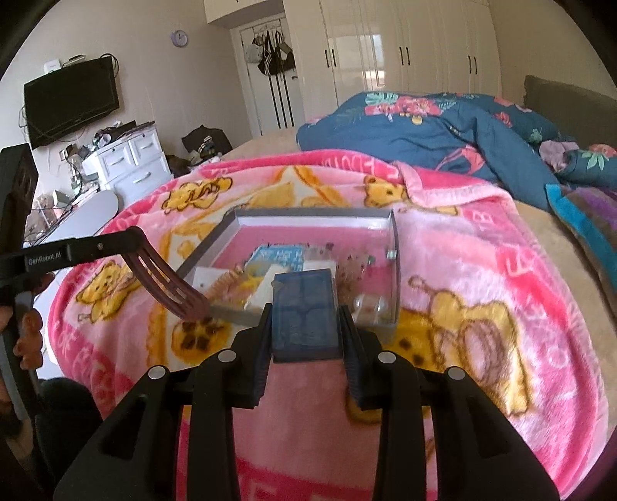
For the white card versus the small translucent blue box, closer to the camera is the small translucent blue box.
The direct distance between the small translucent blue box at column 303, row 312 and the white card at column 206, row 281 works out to 26.8 cm.
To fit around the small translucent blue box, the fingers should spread 3.0 cm.
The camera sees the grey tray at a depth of 31.3 cm.
